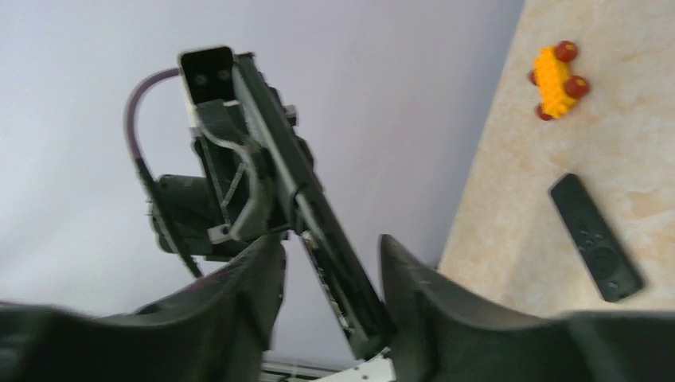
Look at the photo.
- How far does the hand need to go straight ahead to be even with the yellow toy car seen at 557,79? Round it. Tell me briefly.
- Roughly 31 centimetres ahead of the tips.
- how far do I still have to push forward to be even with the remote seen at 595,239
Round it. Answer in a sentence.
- It's 11 centimetres.
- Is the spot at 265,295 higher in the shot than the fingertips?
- Nope.
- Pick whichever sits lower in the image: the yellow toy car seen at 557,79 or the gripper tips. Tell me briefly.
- In the image, the gripper tips appear lower than the yellow toy car seen at 557,79.
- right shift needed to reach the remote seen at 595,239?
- Yep.
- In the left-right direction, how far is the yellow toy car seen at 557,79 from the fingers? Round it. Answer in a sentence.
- My estimate is 29 centimetres to the right.
